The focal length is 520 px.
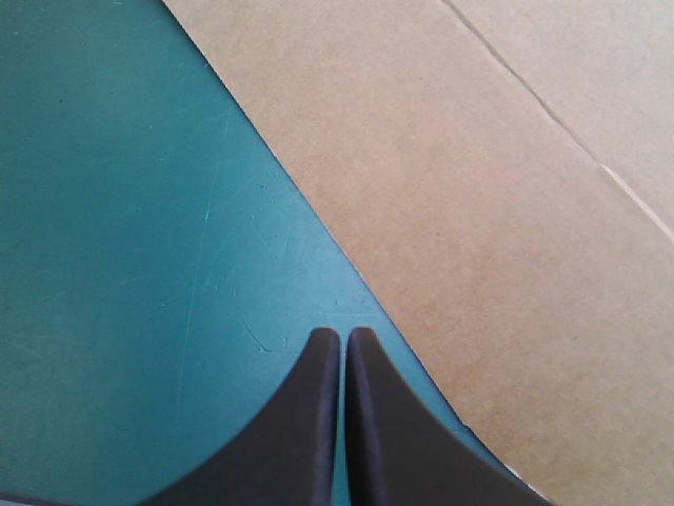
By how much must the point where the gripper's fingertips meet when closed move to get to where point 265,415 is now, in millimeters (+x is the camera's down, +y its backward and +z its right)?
(-3, 41, -12)

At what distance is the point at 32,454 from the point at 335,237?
0.500 ft

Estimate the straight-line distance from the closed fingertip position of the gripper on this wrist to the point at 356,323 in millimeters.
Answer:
94

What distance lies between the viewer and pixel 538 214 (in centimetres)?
22.0

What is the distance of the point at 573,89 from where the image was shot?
0.233 m

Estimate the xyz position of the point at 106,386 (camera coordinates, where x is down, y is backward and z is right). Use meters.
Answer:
(0.066, -0.219, -0.096)

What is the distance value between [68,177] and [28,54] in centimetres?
7.3

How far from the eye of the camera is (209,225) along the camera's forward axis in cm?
23.3

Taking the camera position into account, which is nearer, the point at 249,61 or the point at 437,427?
the point at 437,427

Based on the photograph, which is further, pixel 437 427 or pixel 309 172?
pixel 309 172

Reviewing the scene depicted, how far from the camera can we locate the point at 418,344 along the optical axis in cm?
21.1

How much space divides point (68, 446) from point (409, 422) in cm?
18.9

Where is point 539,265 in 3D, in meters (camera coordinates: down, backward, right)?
(0.015, -0.215, 0.084)

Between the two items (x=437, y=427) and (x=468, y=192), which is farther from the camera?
(x=468, y=192)

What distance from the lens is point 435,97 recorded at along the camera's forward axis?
0.238m

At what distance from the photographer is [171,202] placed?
237mm

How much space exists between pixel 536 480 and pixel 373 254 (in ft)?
0.342

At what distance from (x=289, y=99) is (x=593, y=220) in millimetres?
143

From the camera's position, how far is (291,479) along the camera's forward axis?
6.4 centimetres

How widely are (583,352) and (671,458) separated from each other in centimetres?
4.6

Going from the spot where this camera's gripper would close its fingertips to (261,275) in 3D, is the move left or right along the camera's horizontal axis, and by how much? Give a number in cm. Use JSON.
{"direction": "left", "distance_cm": 3.3}

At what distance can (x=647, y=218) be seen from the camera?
0.215 metres

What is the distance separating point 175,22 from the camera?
0.262 m

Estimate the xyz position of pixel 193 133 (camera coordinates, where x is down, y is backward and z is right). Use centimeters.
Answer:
(-4.5, -24.5, -6.7)

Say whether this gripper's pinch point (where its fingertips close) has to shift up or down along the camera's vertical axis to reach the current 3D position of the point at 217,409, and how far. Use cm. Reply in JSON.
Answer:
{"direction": "down", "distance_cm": 4.1}
